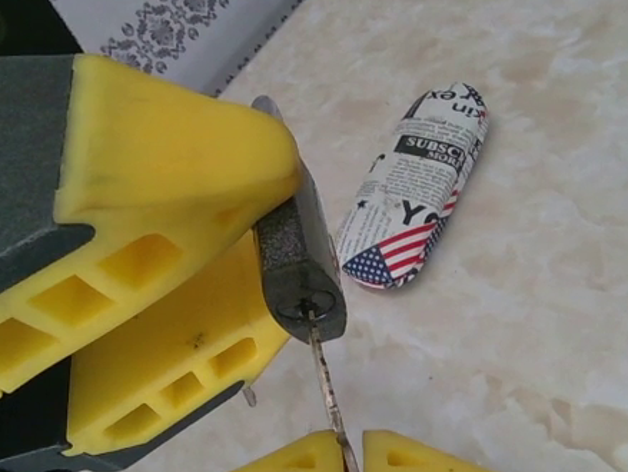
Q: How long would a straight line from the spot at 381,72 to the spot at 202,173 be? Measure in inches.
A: around 18.1 in
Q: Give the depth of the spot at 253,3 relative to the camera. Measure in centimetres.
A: around 74.6 cm
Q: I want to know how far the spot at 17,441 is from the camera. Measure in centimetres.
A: around 11.1 cm
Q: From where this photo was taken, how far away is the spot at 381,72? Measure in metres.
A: around 0.518 m
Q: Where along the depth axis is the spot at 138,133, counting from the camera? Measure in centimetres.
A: around 8.7 cm
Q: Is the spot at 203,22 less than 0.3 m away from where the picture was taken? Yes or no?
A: no
